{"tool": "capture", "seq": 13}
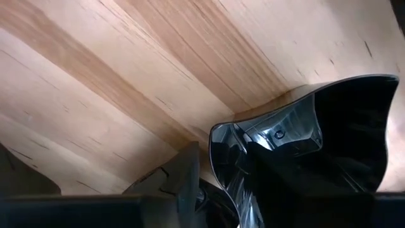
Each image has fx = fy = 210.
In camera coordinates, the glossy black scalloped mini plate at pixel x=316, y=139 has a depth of 11.7 centimetres.
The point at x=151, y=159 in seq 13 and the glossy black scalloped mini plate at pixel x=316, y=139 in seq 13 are 10.0 centimetres apart.
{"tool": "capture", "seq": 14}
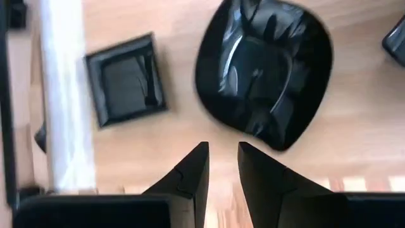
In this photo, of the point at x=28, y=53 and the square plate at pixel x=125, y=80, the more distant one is the point at x=28, y=53.
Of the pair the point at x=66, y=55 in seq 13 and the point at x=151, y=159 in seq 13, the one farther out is the point at x=151, y=159 in seq 13.
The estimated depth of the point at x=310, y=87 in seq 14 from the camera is 12.8 centimetres.
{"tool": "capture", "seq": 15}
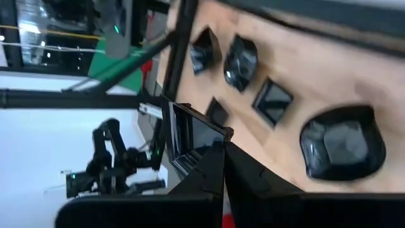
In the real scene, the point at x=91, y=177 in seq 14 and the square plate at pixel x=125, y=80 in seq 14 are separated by 9.1 centimetres, point to point.
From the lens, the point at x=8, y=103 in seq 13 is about 10.4 centimetres away.
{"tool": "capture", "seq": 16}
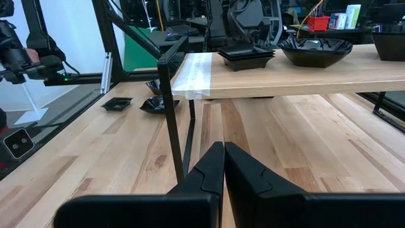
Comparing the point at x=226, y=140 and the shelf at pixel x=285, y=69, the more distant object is the point at x=226, y=140.
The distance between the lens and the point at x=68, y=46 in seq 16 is 219.8 centimetres.
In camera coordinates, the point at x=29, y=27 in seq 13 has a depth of 8.9 centimetres.
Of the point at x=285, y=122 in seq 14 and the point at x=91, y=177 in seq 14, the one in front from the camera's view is the point at x=285, y=122 in seq 14.
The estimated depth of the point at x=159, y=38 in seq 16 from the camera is 122.4 centimetres.
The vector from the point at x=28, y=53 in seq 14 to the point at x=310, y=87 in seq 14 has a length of 24.6 centimetres.
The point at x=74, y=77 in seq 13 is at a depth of 10.1 centimetres.
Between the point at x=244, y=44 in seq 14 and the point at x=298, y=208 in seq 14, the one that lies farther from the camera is the point at x=244, y=44 in seq 14.
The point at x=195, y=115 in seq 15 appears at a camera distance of 13.1 centimetres.
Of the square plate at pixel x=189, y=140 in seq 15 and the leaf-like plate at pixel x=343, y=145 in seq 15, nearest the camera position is the square plate.
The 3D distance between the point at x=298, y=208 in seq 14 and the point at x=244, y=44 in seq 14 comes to 11.0 centimetres.
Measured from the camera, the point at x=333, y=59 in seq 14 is 14.1 centimetres away.
